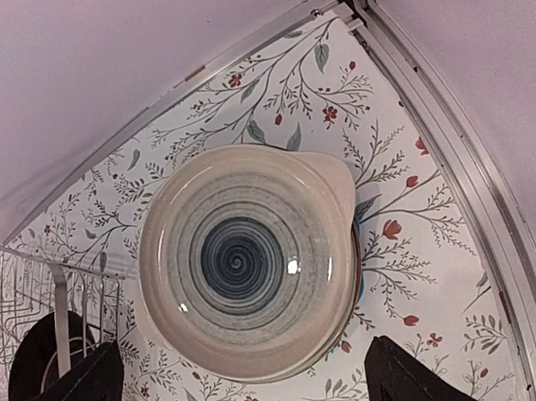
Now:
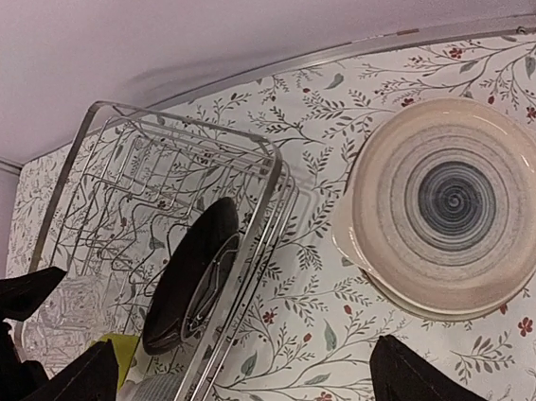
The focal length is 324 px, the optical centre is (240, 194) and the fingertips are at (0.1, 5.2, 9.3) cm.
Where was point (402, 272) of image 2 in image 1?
[209, 344]
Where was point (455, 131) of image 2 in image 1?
[223, 185]
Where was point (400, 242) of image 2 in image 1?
[198, 316]
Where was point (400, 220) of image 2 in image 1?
[192, 295]
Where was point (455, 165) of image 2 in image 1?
[230, 222]
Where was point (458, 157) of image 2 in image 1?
[231, 213]
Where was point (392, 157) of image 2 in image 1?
[172, 232]
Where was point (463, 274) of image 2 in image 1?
[266, 335]
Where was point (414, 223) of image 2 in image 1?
[204, 295]
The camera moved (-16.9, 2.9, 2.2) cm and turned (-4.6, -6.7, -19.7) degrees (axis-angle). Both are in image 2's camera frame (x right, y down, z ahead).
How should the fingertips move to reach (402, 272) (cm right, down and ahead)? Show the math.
Match in image 1: (209, 344)
Lens distortion: too large to triangulate
Depth ≈ 24.1 cm
Right of the camera ≈ 13.6 cm
Down from the camera ≈ 6.5 cm
From the fingertips = (right, down, depth) − fingertips = (13.6, 6.5, 24.1) − (0.1, 5.2, 9.3) = (13.5, 1.3, 14.8) cm
If I closed now, would that point be between the fingertips? no
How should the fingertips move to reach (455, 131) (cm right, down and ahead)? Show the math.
Match in image 1: (223, 185)
Lens distortion: too large to triangulate
Depth ≈ 24.4 cm
Right of the camera ≈ 19.4 cm
Down from the camera ≈ -5.7 cm
From the fingertips = (right, down, depth) − fingertips = (19.4, -5.7, 24.4) − (0.1, 5.2, 9.3) = (19.3, -10.9, 15.1) cm
If I closed now, would that point be between the fingertips? no
